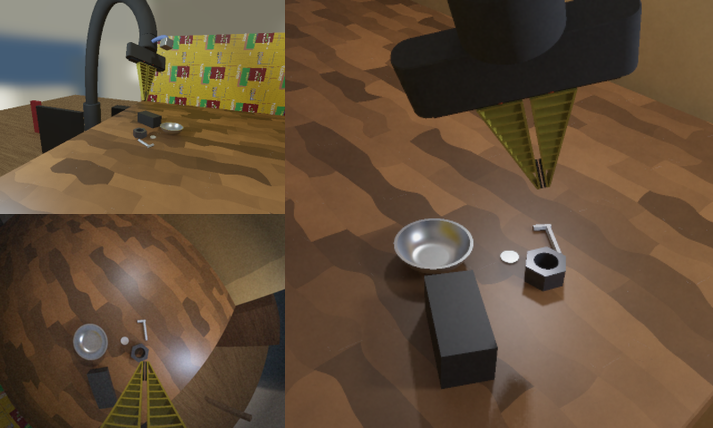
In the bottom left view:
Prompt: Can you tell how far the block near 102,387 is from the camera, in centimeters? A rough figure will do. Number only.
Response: 19

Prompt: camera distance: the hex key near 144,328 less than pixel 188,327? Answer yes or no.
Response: yes

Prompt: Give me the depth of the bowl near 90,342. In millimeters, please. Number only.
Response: 233

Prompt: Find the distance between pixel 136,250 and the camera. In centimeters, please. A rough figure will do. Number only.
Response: 31

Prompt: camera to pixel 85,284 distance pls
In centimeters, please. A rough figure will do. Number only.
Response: 25

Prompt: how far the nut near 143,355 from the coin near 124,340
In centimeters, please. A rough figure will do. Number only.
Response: 6

